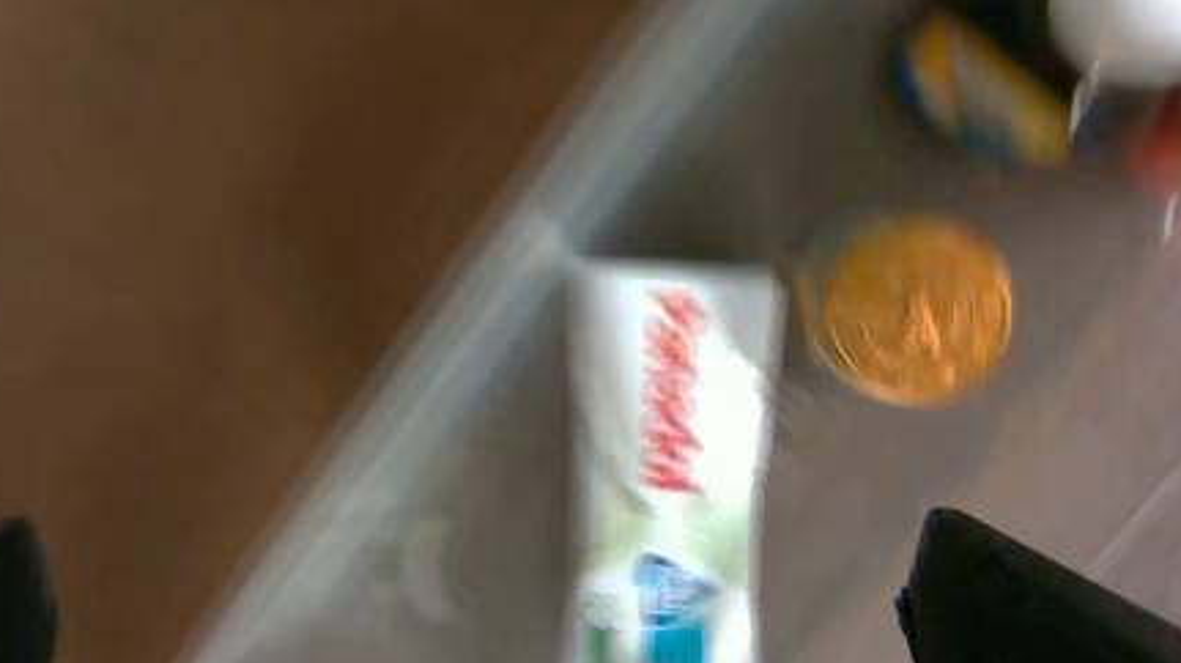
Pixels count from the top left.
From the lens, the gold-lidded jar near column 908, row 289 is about 195 mm away.
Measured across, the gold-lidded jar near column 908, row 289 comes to 43 mm.
